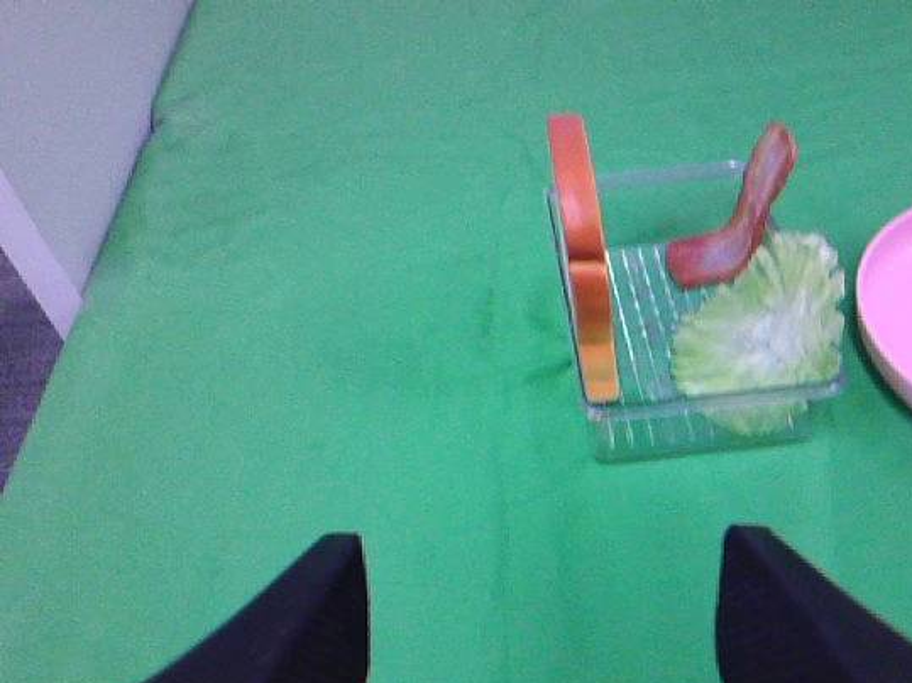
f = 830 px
> What is the forward (approach-axis) distance from the jaw tips to the lettuce seen at 769,328? Reply in plain English.
Only counting the approach direction, the lettuce seen at 769,328 is forward of the fingertip plane by 346 mm.
> Is the lettuce seen at 769,328 located at the right of the gripper, in this picture? True or false?
true
